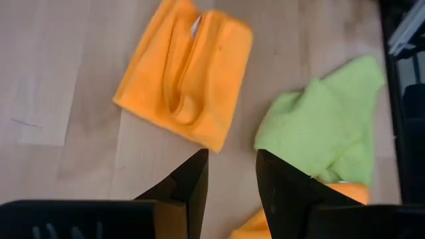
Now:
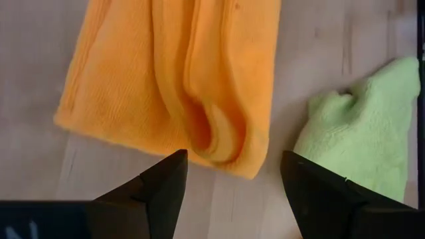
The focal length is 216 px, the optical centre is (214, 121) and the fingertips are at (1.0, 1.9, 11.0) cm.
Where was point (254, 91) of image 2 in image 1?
[224, 96]
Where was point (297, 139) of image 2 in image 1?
[259, 125]
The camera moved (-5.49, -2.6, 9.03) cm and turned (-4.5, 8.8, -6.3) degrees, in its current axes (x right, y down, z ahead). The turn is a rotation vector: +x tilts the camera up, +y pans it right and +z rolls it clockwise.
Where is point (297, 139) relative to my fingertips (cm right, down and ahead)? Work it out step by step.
Same point in image 1: (259, 125)
Lens distortion: small
Without the rotation = (259, 125) rotated by (4.5, -8.8, 6.3) degrees = (226, 111)
Parallax in x = 226 - 297 = -71 px
Pixels from centre = 226 - 214 = 12 px
Depth = (focal length * move right - pixels from centre * move ahead) / parallax = (216 * (-5.49) - 12 * 9.03) / (-71) = (-1185.84 - 108.36) / (-71) = -1294.2 / (-71) = 18.2 cm
Right of the camera = (x - centre x) * depth / focal length = (297 - 214) * 18.2 / 216 = 7.0 cm
Down from the camera = (y - centre y) * depth / focal length = (139 - 121) * 18.2 / 216 = 1.5 cm
From the fingertips = (right, down, depth) - fingertips = (7.0, 1.5, 18.2) - (1.0, 1.9, 11.0) = (6.0, -0.4, 7.2) cm
Would the fingertips close on that exact spot? no
